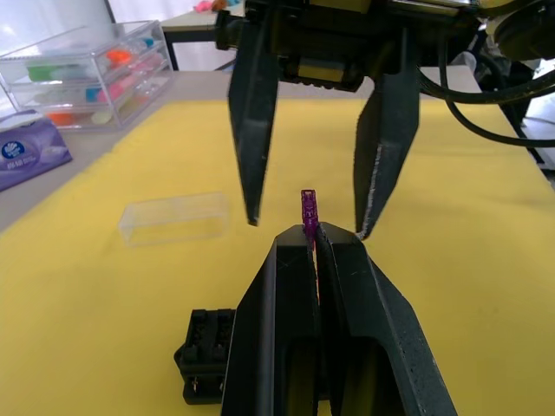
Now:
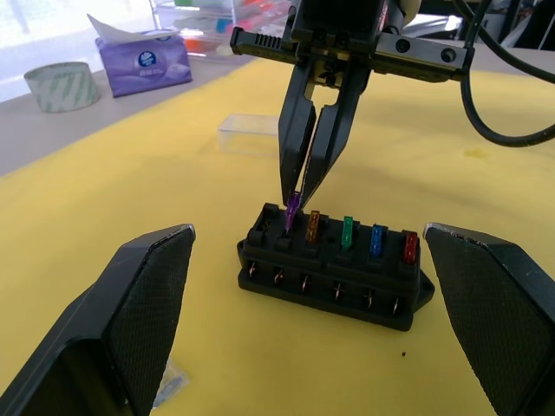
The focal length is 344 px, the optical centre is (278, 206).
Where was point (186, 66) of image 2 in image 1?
[62, 147]
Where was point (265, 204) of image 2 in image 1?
[193, 312]
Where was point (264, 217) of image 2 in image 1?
[194, 326]
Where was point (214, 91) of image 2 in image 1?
[101, 170]
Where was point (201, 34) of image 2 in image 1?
[70, 106]
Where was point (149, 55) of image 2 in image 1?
[14, 145]
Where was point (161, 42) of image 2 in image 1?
[26, 128]
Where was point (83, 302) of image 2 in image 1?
on the gripper
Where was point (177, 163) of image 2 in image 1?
[81, 271]
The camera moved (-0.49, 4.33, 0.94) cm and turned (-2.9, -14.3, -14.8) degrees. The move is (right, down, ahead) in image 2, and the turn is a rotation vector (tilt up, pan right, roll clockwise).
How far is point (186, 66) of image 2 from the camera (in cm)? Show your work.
In image 1: (62, 147)
Lens distortion: small
With the camera's turn undone = (62, 147) rotated by (2.9, 14.3, 14.8) degrees = (186, 98)
Shift in y = 98 − 66 = 32 px
Pixels from centre = 98 − 206 = -108 px
Depth = (focal length × move down − pixels from centre × move ahead) / shift = (344 × 4.33 − (-108) × 0.94) / 32 = (1489.52 − (-101.52)) / 32 = 1591.04 / 32 = 49.7 cm
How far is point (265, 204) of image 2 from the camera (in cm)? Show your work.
In image 1: (193, 312)
Lens distortion: small
With the camera's turn undone = (193, 312) rotated by (2.9, 14.3, 14.8) degrees = (259, 277)
Shift in y = 277 − 204 = 73 px
Pixels from centre = 277 − 206 = 71 px
Depth = (focal length × move down − pixels from centre × move ahead) / shift = (344 × 4.33 − 71 × 0.94) / 73 = (1489.52 − 66.74) / 73 = 1422.78 / 73 = 19.5 cm
